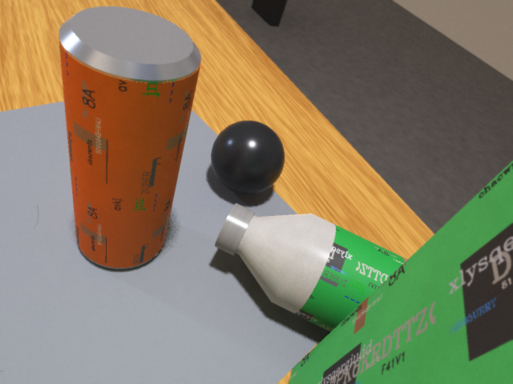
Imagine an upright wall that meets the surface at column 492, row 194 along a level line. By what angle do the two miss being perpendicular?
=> 90°
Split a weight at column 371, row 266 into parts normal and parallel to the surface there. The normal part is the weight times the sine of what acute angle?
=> 80°
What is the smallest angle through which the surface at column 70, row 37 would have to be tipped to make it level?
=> 44°
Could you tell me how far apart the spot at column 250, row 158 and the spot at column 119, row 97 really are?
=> 12.8cm
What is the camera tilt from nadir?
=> 47°
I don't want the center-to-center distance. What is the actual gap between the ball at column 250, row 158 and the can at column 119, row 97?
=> 4.8cm
